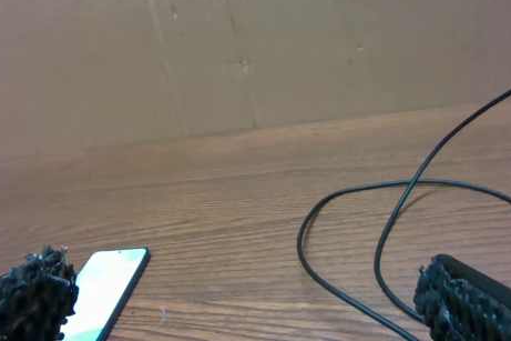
The fingertips would draw even with the phone after a forward move of 214 millimetres.
To face the phone head-on, the hand should translate 154 millimetres left and 217 millimetres down.
